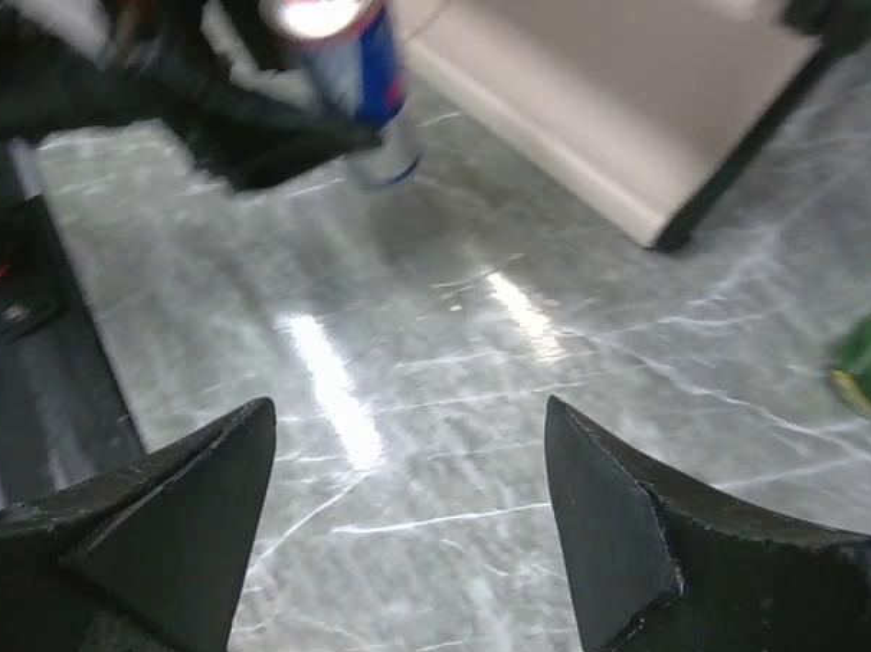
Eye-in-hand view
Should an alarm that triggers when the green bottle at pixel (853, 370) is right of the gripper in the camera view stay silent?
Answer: no
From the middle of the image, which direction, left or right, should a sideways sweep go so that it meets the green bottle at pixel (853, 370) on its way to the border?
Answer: right
